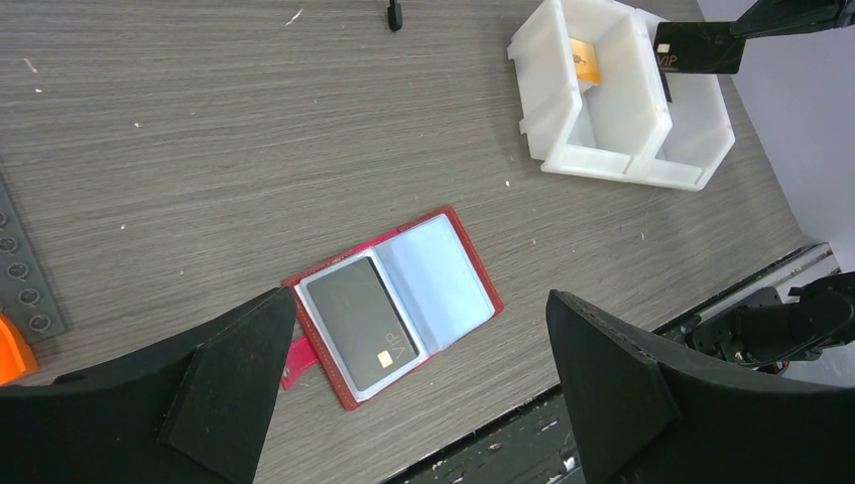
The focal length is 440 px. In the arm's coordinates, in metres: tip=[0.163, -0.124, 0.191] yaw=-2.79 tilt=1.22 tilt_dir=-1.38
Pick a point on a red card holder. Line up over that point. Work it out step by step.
Red card holder: pixel (310, 352)
Spot straight below the gripper: (312, 341)
Error right in the image ≈ -0.001 m
Error up in the image ≈ -0.007 m
Image right, in the arm's axes = (cos(yaw), sin(yaw)) = (cos(-2.79), sin(-2.79)) = (-0.939, -0.344)
Image up, in the arm's axes = (-sin(yaw), cos(yaw)) = (0.344, -0.939)
Move = error right × image right + error up × image up = -0.001 × (-0.939, -0.344) + (-0.007) × (0.344, -0.939) = (-0.001, 0.007) m
New position = tip + move = (0.163, -0.124) + (-0.001, 0.007) = (0.162, -0.117) m
Length of the move = √((-0.001)² + 0.007²) = 0.007 m
Lined up to begin with (within 0.02 m)? 0.007 < 0.02, so yes
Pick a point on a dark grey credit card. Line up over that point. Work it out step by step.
Dark grey credit card: pixel (348, 292)
Spot straight below the gripper: (312, 341)
Error right in the image ≈ 0.023 m
Error up in the image ≈ 0.035 m
Image right, in the arm's axes = (cos(yaw), sin(yaw)) = (cos(-2.79), sin(-2.79)) = (-0.939, -0.344)
Image up, in the arm's axes = (-sin(yaw), cos(yaw)) = (0.344, -0.939)
Move = error right × image right + error up × image up = 0.023 × (-0.939, -0.344) + 0.035 × (0.344, -0.939) = (-0.010, -0.041) m
New position = tip + move = (0.163, -0.124) + (-0.010, -0.041) = (0.153, -0.165) m
Length of the move = √((-0.010)² + (-0.041)²) = 0.042 m
Lined up to begin with (within 0.02 m)? 0.042 ≥ 0.02, so no
